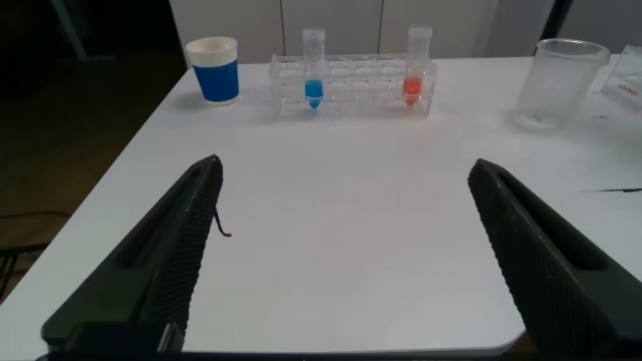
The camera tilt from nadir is 50 deg.
